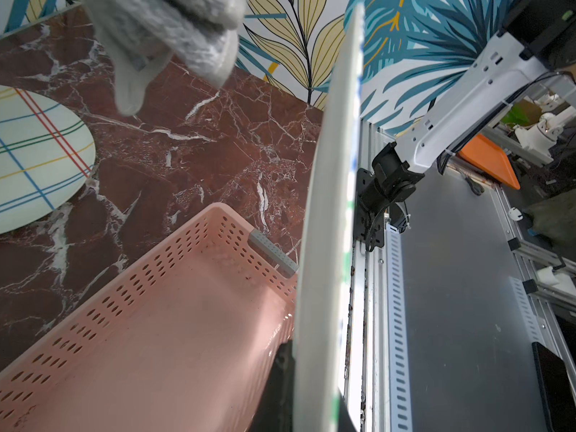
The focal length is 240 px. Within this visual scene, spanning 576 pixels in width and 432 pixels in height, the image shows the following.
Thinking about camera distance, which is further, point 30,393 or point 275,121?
point 275,121

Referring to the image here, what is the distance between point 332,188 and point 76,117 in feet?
1.72

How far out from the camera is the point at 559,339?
21.63 inches

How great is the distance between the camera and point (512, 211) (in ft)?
2.43

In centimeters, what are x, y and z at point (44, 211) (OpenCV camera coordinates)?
(-32.3, -0.6, 33.7)

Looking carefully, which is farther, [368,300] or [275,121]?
[275,121]

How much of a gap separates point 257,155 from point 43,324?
1.303 ft

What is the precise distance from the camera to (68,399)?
26.6 centimetres

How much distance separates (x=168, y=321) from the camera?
1.071 ft

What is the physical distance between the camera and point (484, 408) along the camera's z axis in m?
0.41

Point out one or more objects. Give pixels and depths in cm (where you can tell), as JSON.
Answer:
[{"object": "perforated pink basket", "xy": [142, 337], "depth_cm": 31.0}, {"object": "plaid-lined plate", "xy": [10, 157]}]

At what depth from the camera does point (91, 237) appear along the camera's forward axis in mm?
348

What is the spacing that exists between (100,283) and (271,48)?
0.63 m

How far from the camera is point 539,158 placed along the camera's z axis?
1.00 m

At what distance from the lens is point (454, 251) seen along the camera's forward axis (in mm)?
577

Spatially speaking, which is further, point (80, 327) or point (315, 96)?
point (315, 96)

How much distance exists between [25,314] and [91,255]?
8.1 centimetres

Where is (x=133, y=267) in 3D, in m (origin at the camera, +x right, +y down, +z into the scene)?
(-0.166, 0.052, 0.270)
